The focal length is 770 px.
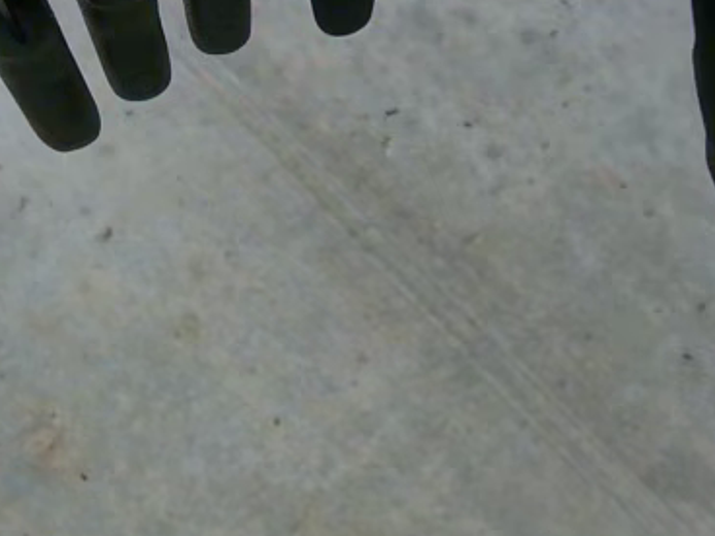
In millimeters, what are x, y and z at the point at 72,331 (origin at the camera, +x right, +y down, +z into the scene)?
(-184, 41, 491)

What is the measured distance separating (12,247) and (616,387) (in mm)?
415

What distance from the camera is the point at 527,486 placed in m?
0.486

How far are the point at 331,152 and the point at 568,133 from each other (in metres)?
0.178

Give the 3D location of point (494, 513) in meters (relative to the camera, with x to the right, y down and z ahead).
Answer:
(0.088, 0.158, 0.479)

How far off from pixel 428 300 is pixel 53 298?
0.811 ft

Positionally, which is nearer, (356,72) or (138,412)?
(138,412)

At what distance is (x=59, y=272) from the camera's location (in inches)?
19.79

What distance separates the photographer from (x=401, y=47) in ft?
1.908

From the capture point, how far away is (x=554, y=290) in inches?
20.91

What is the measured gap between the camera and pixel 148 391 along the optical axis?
483 millimetres

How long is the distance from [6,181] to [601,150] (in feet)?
1.382

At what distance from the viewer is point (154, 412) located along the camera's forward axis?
1.574 ft

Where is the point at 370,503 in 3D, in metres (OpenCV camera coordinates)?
(0.008, 0.149, 0.473)

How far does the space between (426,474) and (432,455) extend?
13mm

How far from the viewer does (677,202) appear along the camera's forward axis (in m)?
0.563

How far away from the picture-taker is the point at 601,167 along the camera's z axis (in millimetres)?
565

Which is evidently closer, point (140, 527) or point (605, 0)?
point (140, 527)

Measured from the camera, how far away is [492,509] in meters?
0.479

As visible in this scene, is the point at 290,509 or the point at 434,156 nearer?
the point at 290,509

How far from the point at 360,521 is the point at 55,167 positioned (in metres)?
0.313
